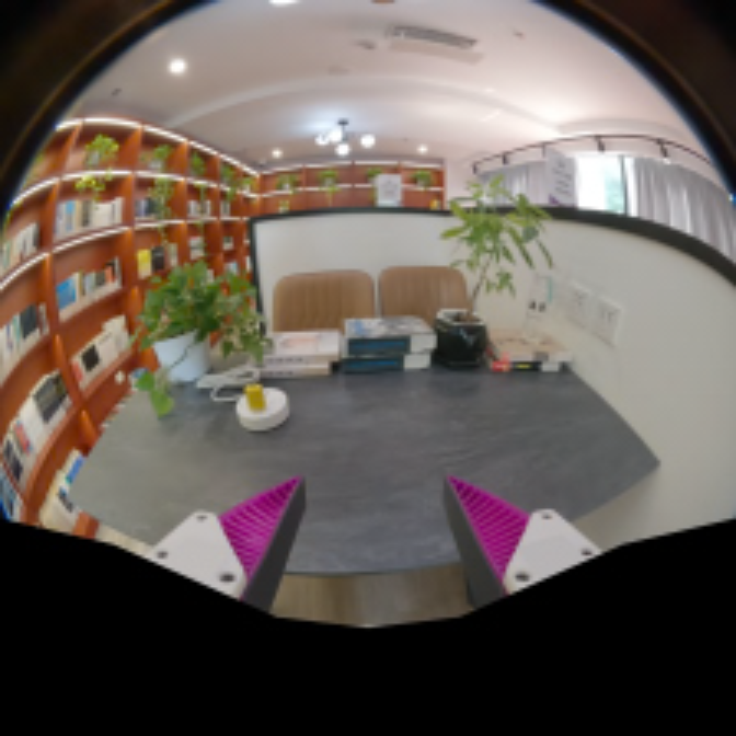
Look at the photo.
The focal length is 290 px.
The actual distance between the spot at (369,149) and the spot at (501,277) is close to 4.45 m.
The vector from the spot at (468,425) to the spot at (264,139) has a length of 3.71 m.
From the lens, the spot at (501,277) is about 0.54 m away.
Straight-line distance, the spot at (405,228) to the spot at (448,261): 0.33 m.
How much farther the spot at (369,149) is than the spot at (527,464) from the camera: 3.19 m.
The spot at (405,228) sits 1.55 m from the camera.
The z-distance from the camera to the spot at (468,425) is 0.48 m.
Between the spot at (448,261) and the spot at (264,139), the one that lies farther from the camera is the spot at (264,139).
